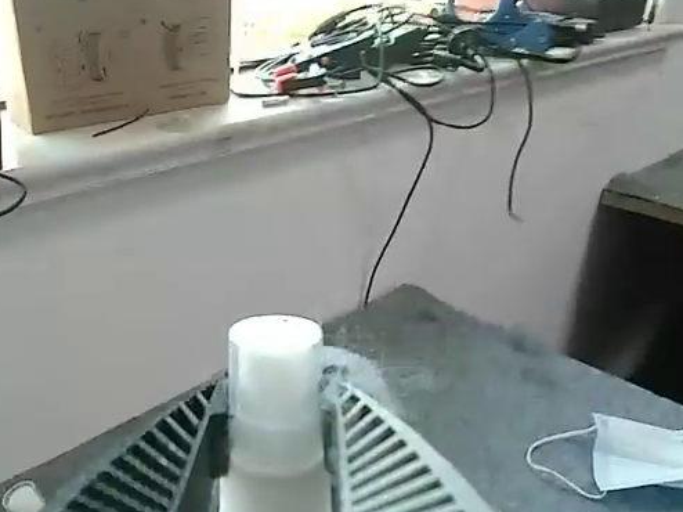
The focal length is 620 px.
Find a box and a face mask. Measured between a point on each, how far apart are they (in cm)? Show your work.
Box: pixel (104, 46), depth ≈ 47.7 cm
Face mask: pixel (635, 454), depth ≈ 51.4 cm
Offset in the image plane ≈ 53.3 cm
Depth offset = 51.4 - 47.7 = 3.7 cm
Straight-line distance = √(offset in the image plane² + depth offset²) = √(53.3² + 3.7²) = 53.4 cm
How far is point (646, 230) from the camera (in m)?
1.228
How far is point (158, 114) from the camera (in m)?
0.525
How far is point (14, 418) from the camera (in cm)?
51.6
